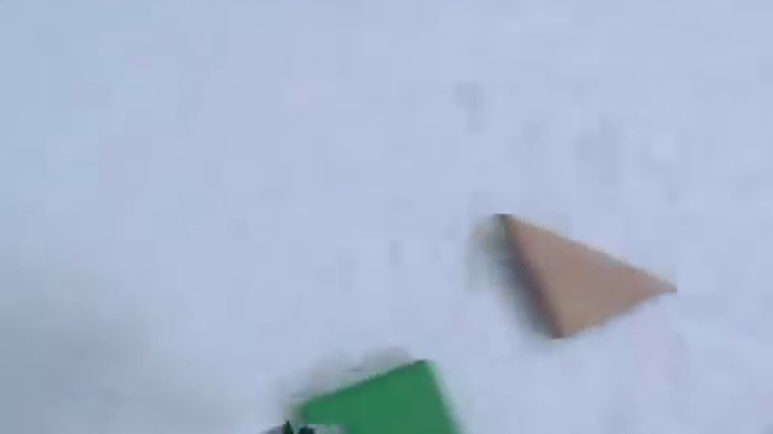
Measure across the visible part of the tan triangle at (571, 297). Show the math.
Real size ≈ 2.4 cm
Edge pixels: (556, 336), (591, 249)
Apparent size = √((591 - 556)² + (336 - 249)²) = 94 px
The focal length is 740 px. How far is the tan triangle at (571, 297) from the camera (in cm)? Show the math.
Depth = focal length · real size / apparent size = 740 · 2.4 / 94 = 18.9 cm
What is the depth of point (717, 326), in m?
0.193
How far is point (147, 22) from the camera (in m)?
0.196
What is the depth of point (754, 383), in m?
0.191
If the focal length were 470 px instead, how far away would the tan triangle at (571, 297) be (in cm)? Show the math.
Depth = focal length · real size / apparent size = 470 · 2.4 / 94 = 12.0 cm
